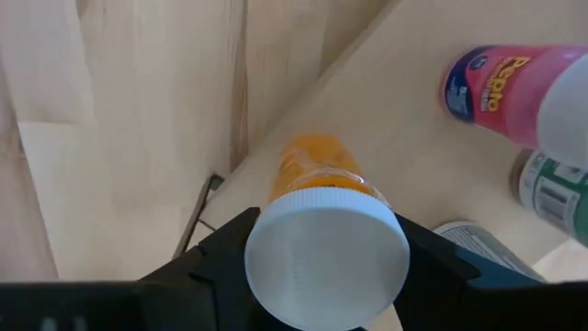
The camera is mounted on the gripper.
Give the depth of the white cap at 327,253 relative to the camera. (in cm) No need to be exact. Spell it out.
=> seven centimetres
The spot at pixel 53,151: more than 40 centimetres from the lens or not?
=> nope
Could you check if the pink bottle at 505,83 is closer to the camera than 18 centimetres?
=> yep
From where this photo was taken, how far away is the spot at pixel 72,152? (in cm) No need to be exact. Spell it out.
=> nineteen centimetres
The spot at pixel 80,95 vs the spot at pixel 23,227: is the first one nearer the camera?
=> yep
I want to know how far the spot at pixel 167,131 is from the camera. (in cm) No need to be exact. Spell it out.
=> nineteen centimetres
